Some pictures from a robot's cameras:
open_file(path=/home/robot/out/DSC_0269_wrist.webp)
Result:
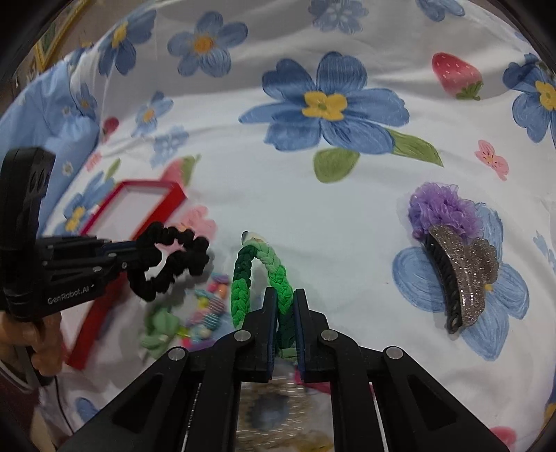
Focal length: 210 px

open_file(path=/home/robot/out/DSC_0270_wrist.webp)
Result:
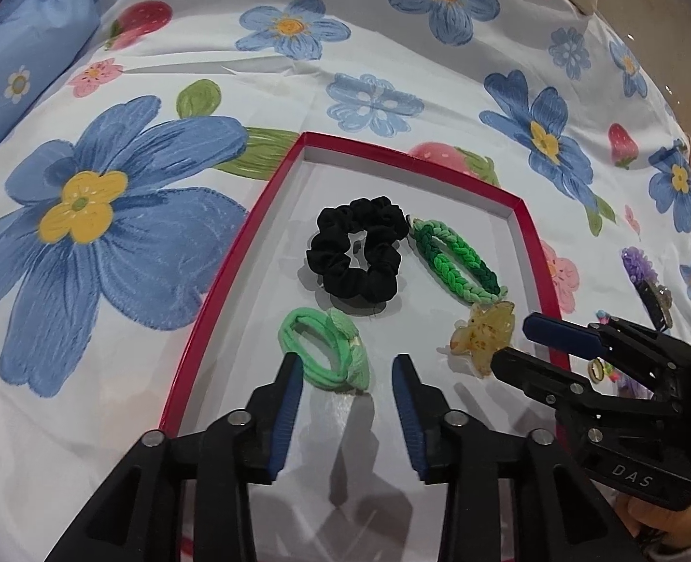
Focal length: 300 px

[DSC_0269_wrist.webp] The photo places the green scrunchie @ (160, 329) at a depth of 0.155 m.
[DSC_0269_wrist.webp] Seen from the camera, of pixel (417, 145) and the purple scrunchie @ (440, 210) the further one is pixel (417, 145).
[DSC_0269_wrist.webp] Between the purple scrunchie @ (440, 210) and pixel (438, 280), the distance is 0.064 m.
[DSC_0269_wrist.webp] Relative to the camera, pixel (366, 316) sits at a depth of 0.144 m.
